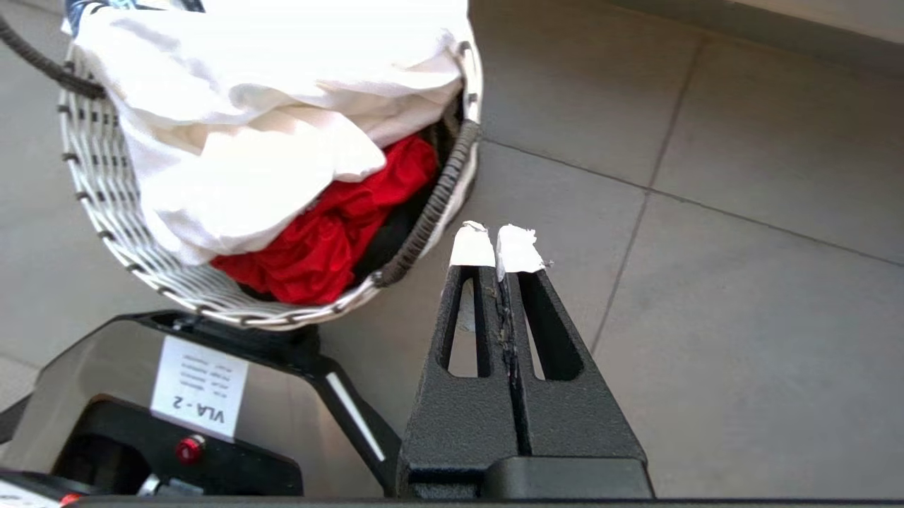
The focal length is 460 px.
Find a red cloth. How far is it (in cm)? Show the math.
Location: (299, 270)
Edges: (257, 291), (428, 181)
Apparent size = √((428 − 257)² + (291 − 181)²) = 203 px
Actual size ≈ 17.8 cm
Distance from the camera = focal length × actual size ÷ apparent size = 460 × 17.8 ÷ 203 = 40.3 cm
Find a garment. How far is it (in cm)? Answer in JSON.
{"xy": [265, 111], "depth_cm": 31.6}
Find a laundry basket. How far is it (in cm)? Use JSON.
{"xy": [195, 286], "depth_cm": 43.5}
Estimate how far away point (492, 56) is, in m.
0.699
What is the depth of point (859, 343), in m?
0.663
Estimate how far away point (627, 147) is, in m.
0.680
